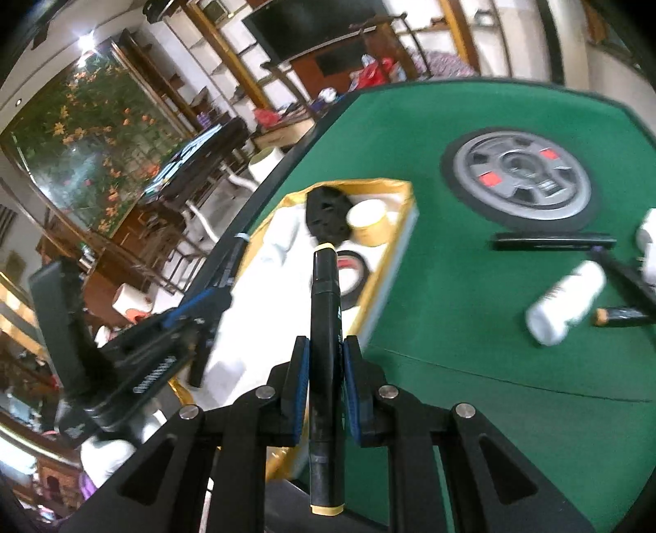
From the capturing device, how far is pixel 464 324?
17.8 centimetres

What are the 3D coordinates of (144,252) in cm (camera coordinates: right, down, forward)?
(-144.3, -18.7, 160.2)

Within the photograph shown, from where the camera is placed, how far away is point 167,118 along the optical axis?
2.228 meters

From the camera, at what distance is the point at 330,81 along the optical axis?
1.931 metres

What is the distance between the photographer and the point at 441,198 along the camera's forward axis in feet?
0.847

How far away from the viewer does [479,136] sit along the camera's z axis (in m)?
0.287

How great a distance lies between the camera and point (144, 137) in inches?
81.68

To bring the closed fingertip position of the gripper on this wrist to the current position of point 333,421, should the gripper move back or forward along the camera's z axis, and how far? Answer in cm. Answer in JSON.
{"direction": "back", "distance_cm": 3.7}

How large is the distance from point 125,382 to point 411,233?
0.269 metres

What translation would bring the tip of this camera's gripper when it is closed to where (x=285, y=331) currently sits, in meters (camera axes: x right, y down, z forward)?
(-0.043, 0.020, 0.118)

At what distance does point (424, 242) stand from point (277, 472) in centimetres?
23.9

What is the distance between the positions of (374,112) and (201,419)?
1.949 ft

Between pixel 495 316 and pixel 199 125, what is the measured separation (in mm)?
3619

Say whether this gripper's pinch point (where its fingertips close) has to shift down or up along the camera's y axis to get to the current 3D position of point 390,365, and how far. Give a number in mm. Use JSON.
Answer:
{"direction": "down", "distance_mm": 35}

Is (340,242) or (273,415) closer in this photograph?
(273,415)

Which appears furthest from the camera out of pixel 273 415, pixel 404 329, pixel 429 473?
pixel 404 329

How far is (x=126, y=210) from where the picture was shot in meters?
2.075

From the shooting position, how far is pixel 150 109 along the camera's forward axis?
78.73 inches

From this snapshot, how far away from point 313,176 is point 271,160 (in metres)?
1.472

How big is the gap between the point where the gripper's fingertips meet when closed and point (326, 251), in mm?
58

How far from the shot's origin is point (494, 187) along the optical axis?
0.230 meters

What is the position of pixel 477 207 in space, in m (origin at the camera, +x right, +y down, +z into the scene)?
(0.163, -0.074, 0.229)

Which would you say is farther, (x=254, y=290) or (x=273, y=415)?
(x=254, y=290)

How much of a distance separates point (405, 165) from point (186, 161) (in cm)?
158.1

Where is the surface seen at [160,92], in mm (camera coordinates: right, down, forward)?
(-2121, -2336, 2025)

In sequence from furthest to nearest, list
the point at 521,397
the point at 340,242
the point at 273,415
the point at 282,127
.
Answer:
the point at 282,127 > the point at 340,242 > the point at 521,397 > the point at 273,415

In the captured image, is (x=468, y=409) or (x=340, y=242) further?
(x=340, y=242)
